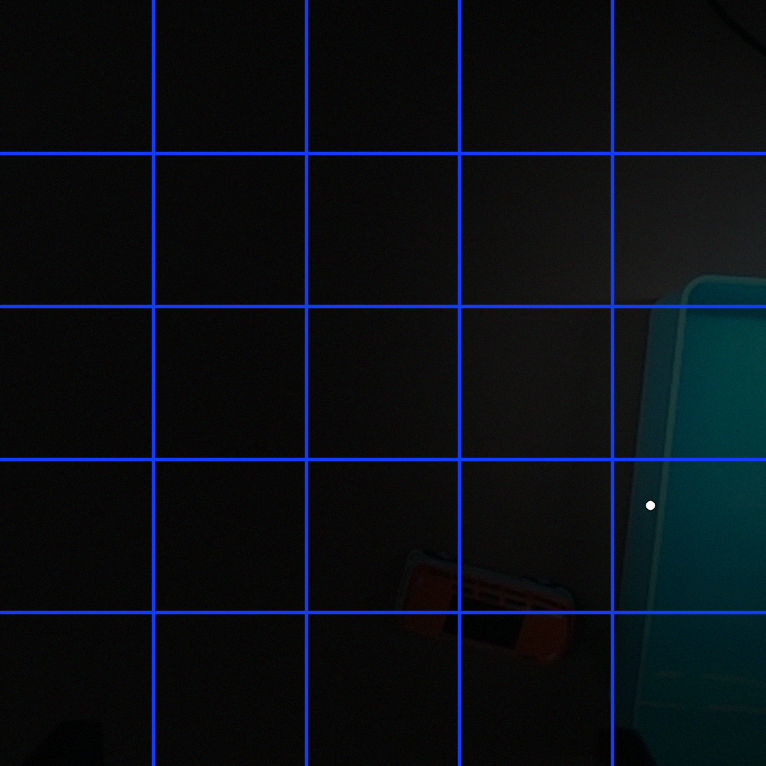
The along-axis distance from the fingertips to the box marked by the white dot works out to 36.2cm.
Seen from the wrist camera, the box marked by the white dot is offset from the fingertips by 16.4cm to the right.
